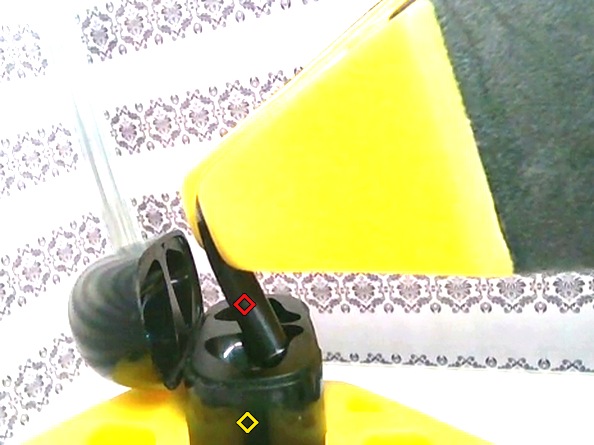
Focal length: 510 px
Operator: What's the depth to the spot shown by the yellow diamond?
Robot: 6.4cm
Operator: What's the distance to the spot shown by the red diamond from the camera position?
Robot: 7.4cm
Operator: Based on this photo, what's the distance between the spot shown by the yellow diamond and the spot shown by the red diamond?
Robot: 1.7cm
